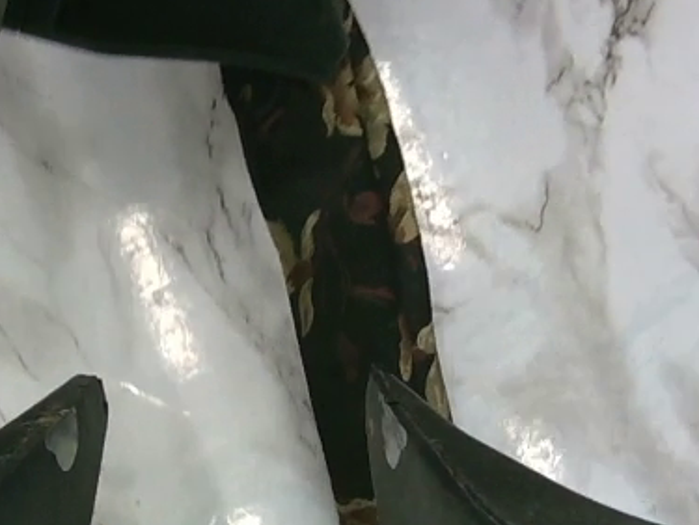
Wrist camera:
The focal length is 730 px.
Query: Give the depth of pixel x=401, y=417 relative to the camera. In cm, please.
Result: 11.7cm
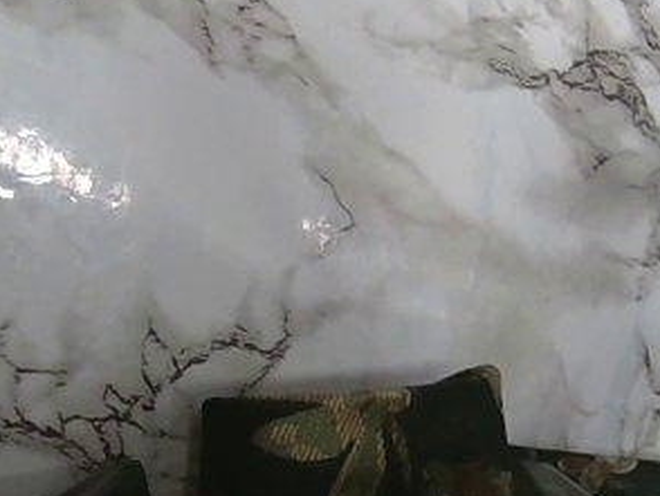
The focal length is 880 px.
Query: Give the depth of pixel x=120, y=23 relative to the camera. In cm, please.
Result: 14.4cm
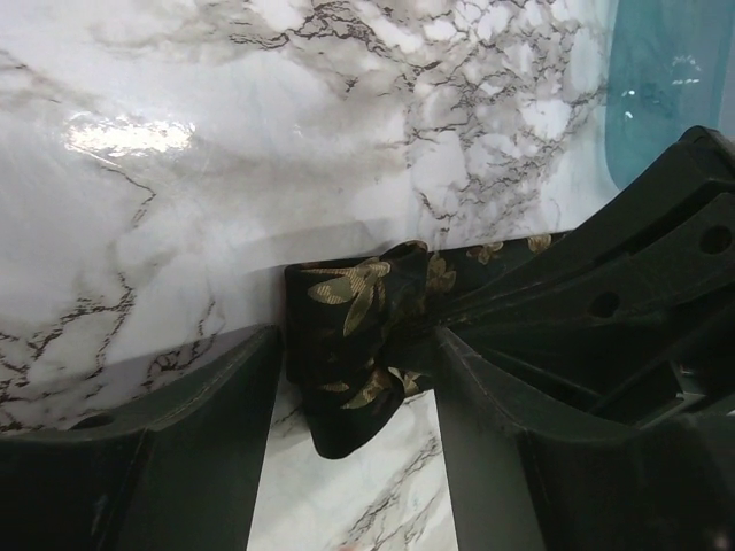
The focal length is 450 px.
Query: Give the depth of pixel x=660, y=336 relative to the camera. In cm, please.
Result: 13.7cm
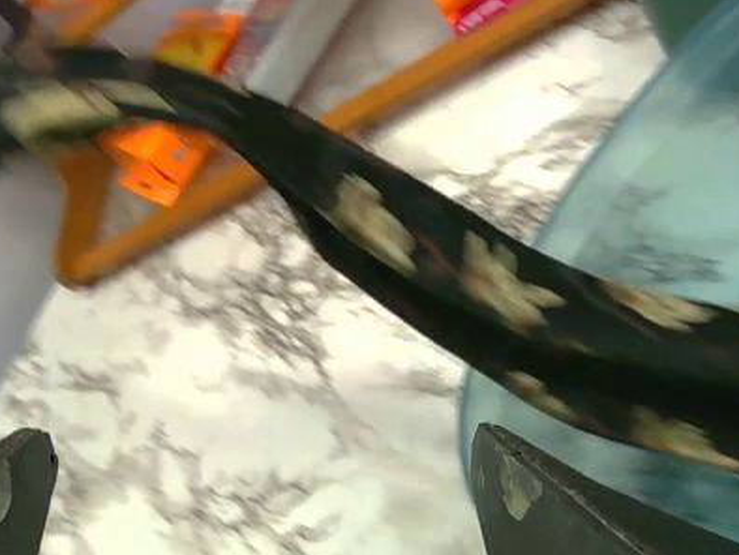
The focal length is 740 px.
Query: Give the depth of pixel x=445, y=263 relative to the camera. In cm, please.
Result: 17.9cm
